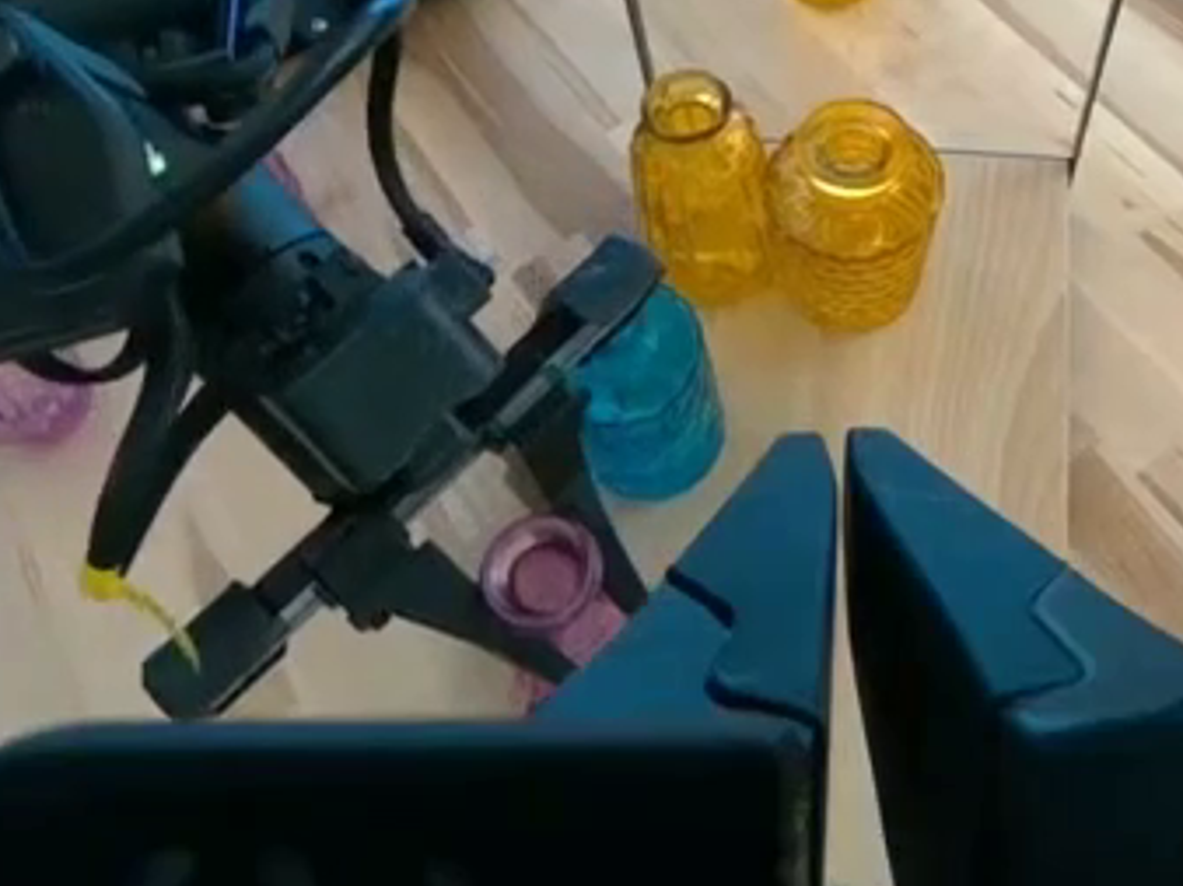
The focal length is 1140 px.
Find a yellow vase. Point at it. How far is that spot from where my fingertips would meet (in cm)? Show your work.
Where the fingertips would meet: pixel (834, 477), depth ≈ 10.9 cm
Yellow vase: pixel (855, 176), depth ≈ 43.4 cm
Forward = object depth - fingertip depth = 43.4 - 10.9 = 32.5 cm
Right of the fingertips ≈ 4.0 cm
Down from the fingertips ≈ -5.9 cm
Distance = √(forward² + right² + down²) = √(32.5² + 4.0² + (-5.9)²) = 33.3 cm
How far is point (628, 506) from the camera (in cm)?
48.2
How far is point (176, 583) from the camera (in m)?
0.53
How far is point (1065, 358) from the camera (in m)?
0.49
